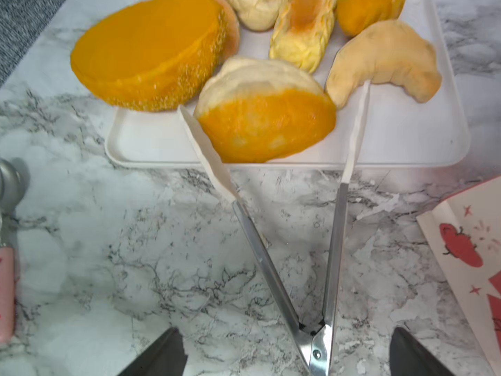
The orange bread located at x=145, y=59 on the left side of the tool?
Yes.
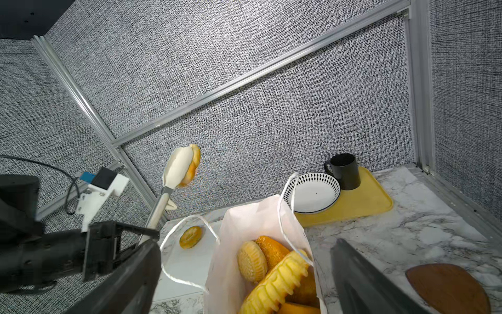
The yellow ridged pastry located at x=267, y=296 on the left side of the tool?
No.
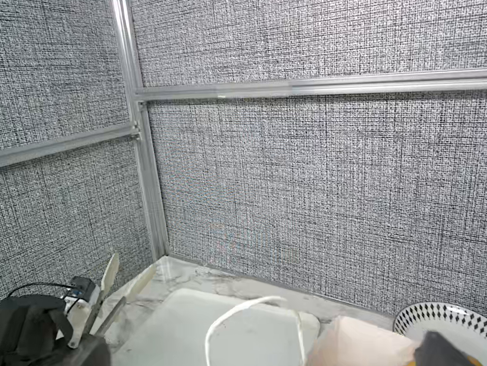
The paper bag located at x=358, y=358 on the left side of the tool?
No.
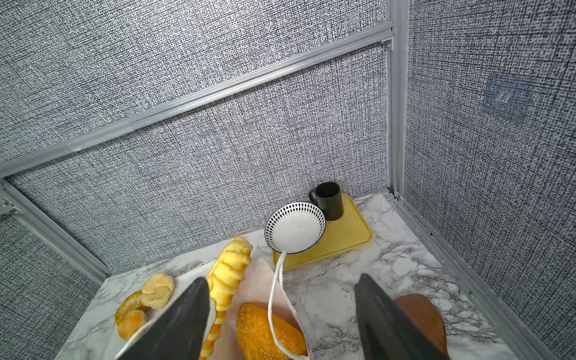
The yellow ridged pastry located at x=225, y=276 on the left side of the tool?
Yes.
